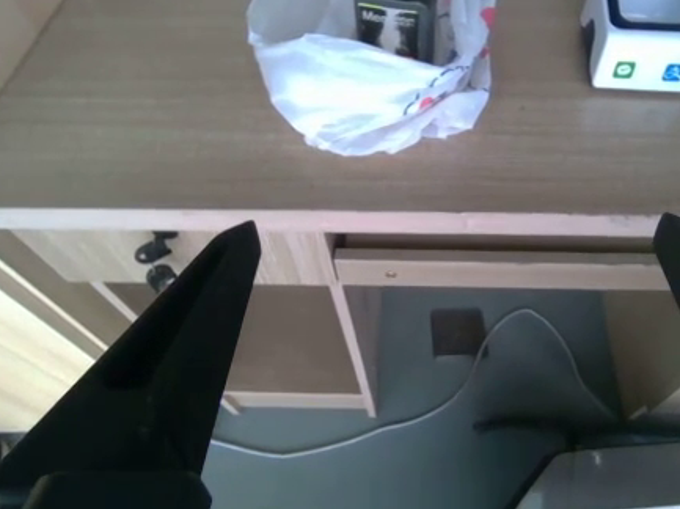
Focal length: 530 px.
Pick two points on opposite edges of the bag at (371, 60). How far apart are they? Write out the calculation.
True span ~ 19.7 cm
Edges: (258, 60), (489, 60)
Apparent span = 489 - 258 = 231 px
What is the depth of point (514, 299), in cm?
114.2
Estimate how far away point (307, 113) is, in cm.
41.3
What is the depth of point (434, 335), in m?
1.08
